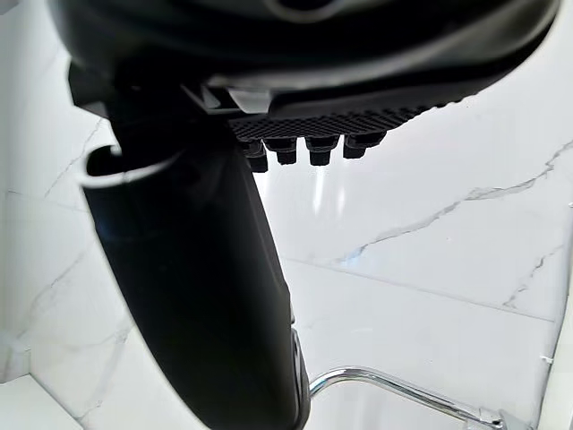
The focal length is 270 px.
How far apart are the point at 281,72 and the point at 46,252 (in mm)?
1201

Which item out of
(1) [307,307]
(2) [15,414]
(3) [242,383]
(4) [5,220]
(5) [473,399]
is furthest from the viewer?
(4) [5,220]

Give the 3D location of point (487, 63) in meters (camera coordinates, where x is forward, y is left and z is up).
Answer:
(0.049, -0.036, 0.029)

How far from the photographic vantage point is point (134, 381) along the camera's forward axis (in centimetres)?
73.3

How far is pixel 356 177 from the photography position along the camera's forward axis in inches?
19.43

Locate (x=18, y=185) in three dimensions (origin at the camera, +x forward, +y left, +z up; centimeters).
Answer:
(97.8, 100.6, 12.4)

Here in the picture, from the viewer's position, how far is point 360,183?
490 millimetres

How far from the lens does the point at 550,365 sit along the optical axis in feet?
1.174

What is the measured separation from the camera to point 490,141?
1.313ft

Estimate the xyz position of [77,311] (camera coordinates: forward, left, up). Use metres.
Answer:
(0.840, 0.669, -0.287)

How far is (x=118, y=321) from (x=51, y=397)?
54.5 cm

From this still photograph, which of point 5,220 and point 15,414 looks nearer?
point 15,414

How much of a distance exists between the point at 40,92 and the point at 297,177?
969 millimetres

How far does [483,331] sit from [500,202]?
0.632ft

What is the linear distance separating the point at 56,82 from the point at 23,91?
23.7cm

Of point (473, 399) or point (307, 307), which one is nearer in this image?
point (473, 399)

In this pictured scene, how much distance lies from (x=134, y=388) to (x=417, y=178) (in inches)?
34.55

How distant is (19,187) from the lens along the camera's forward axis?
3.198ft

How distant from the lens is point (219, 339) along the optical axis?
60 millimetres

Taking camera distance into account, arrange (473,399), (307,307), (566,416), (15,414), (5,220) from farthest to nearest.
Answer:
1. (5,220)
2. (15,414)
3. (307,307)
4. (473,399)
5. (566,416)

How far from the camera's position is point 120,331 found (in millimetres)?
752

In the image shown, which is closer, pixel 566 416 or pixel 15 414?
pixel 566 416

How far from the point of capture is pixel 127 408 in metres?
0.752
